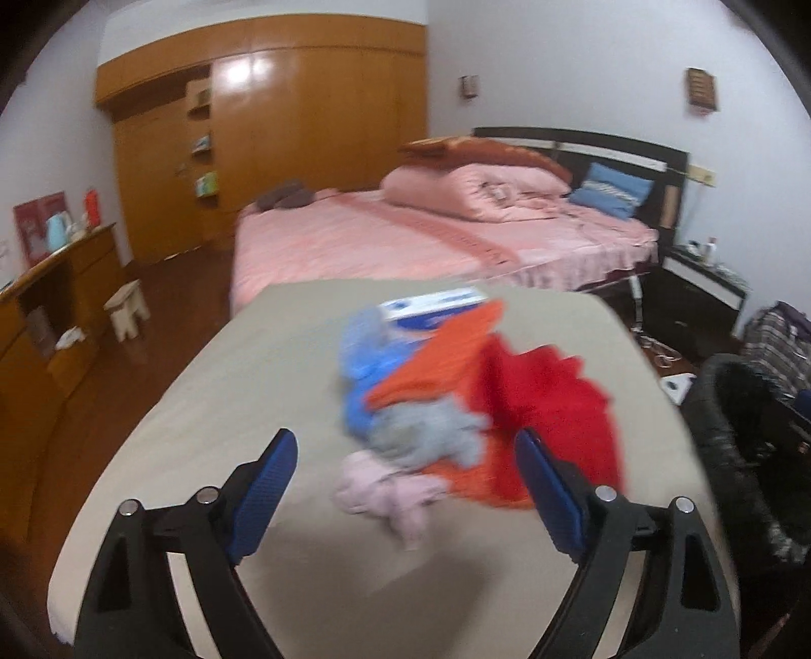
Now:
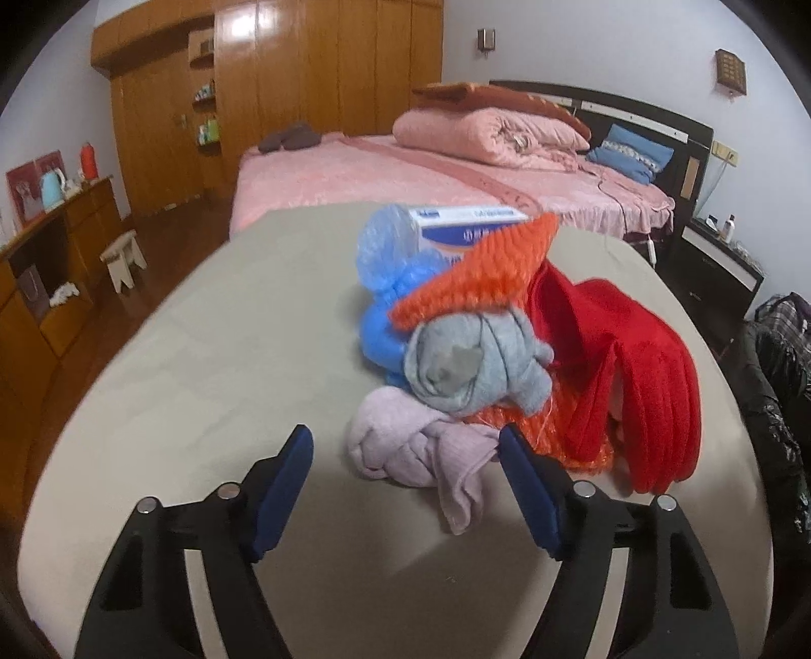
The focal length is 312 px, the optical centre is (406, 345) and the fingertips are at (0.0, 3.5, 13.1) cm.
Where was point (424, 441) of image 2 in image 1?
[386, 486]
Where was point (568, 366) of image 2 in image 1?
[503, 428]
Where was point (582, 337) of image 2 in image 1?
[508, 408]
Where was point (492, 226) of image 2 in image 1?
[454, 310]
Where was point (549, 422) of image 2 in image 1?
[486, 471]
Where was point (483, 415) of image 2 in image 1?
[430, 469]
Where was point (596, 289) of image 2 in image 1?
[534, 360]
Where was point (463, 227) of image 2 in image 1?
[428, 314]
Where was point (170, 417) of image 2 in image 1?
[195, 472]
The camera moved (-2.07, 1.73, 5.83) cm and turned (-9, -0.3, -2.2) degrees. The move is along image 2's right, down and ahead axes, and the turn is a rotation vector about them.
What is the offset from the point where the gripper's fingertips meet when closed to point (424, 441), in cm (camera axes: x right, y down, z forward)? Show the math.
In image 1: (386, 486)
Lens distortion: too large to triangulate
Depth: about 11.7 cm
Right of the camera = (x - centre x) * depth / focal length = (424 - 406) * 11.7 / 312 = 0.7 cm
Down from the camera = (y - centre y) * depth / focal length = (441 - 345) * 11.7 / 312 = 3.6 cm
Offset = (right, down, depth) - fingertips = (0.7, 3.6, 11.7) - (0.0, 3.5, 13.1) = (0.7, 0.1, -1.4) cm
Would the fingertips close on that exact spot? yes
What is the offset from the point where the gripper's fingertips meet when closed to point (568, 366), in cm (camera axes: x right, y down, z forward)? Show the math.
In image 1: (503, 428)
Lens distortion: too large to triangulate
Depth: about 14.7 cm
Right of the camera: about 8.5 cm
Down from the camera: about 1.1 cm
Offset = (right, down, depth) - fingertips = (8.5, 1.1, 14.7) - (0.0, 3.5, 13.1) = (8.5, -2.4, 1.6) cm
Would the fingertips close on that exact spot? no
